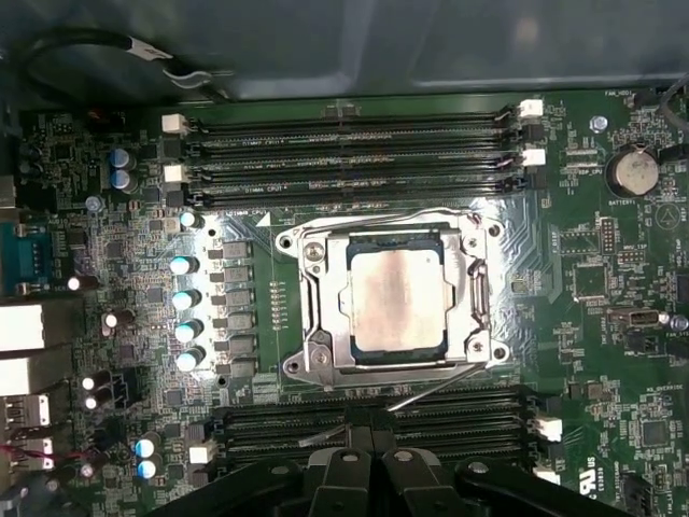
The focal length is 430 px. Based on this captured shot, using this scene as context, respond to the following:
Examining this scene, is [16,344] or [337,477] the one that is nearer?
[337,477]

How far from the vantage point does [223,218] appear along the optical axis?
0.19 meters

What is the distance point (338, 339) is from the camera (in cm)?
18.9

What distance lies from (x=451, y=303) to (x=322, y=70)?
0.11 m

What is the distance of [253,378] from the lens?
7.64 inches

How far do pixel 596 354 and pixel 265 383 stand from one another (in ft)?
0.52

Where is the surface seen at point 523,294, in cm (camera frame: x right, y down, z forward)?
(8.5, 1.4, 19.9)

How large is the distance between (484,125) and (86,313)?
0.652 feet

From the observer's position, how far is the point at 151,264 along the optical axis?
19.1cm

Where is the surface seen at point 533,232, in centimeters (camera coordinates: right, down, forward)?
(8.9, -1.5, 19.9)

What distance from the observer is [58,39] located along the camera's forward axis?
0.418 feet

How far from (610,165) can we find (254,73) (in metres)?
0.17

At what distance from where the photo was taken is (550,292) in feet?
0.66

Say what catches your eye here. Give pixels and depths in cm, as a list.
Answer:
- cpu (397, 296): 18.8 cm
- motherboard (604, 280): 20.1 cm

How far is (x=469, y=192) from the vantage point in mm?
195

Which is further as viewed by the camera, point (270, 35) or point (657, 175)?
point (657, 175)

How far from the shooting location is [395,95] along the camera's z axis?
0.20 m

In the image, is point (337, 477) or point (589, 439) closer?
point (337, 477)
